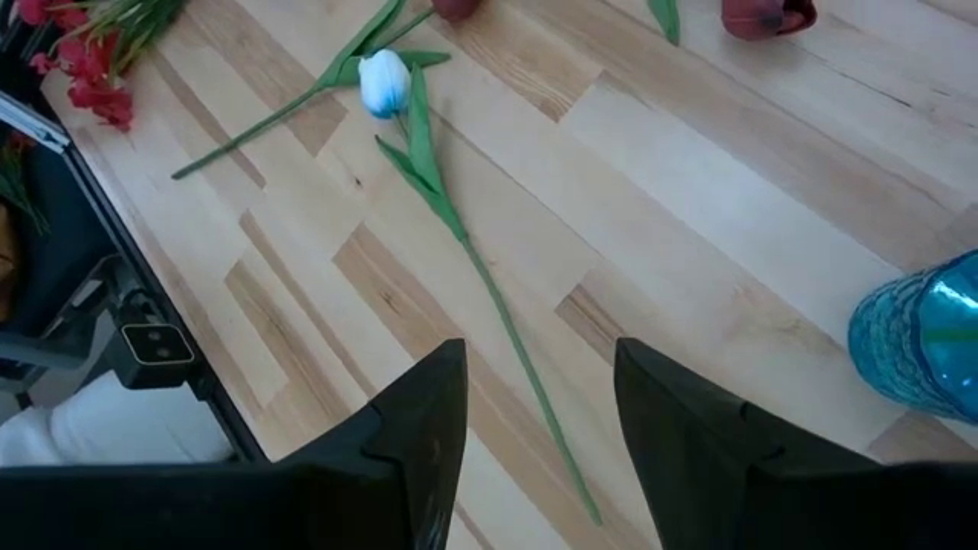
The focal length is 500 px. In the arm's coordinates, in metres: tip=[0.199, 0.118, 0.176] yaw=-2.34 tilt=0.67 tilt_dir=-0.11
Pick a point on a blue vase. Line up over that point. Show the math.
Blue vase: at (914, 320)
Spot straight below the gripper: (661, 354)
Error right in the picture ~ 0.094 m
Error up in the picture ~ 0.011 m
Picture right, in the arm's axes = (cos(yaw), sin(yaw)) = (cos(-2.34), sin(-2.34)) = (-0.696, -0.718)
Picture up, in the arm's axes = (-sin(yaw), cos(yaw)) = (0.718, -0.696)
Move = error right * picture right + error up * picture up = 0.094 * (-0.696, -0.718) + 0.011 * (0.718, -0.696) = (-0.058, -0.075) m
Goal = tip + move = (0.199, 0.118) + (-0.058, -0.075) = (0.141, 0.043) m
Length of the move = sqrt((-0.058)**2 + (-0.075)**2) = 0.095 m
Lined up to begin with (within 0.02 m)? 0.095 >= 0.02, so no
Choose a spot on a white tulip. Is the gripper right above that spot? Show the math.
White tulip: at (385, 75)
Spot straight below the gripper: (661, 354)
Error right in the picture ~ -0.166 m
Error up in the picture ~ 0.186 m
Picture right, in the arm's axes = (cos(yaw), sin(yaw)) = (cos(-2.34), sin(-2.34)) = (-0.696, -0.718)
Picture up, in the arm's axes = (-sin(yaw), cos(yaw)) = (0.718, -0.696)
Move = error right * picture right + error up * picture up = -0.166 * (-0.696, -0.718) + 0.186 * (0.718, -0.696) = (0.249, -0.010) m
Goal = tip + move = (0.199, 0.118) + (0.249, -0.010) = (0.448, 0.108) m
Length of the move = sqrt(0.249**2 + (-0.010)**2) = 0.249 m
Lined up (within 0.02 m)? 0.249 >= 0.02, so no
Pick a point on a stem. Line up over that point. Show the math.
Stem: at (466, 242)
Spot straight below the gripper: (661, 354)
Error right in the picture ~ -0.119 m
Error up in the picture ~ 0.071 m
Picture right, in the arm's axes = (cos(yaw), sin(yaw)) = (cos(-2.34), sin(-2.34)) = (-0.696, -0.718)
Picture up, in the arm's axes = (-sin(yaw), cos(yaw)) = (0.718, -0.696)
Move = error right * picture right + error up * picture up = -0.119 * (-0.696, -0.718) + 0.071 * (0.718, -0.696) = (0.134, 0.036) m
Goal = tip + move = (0.199, 0.118) + (0.134, 0.036) = (0.333, 0.154) m
Length of the move = sqrt(0.134**2 + 0.036**2) = 0.139 m
Lined up to begin with (within 0.02 m)? 0.139 >= 0.02, so no
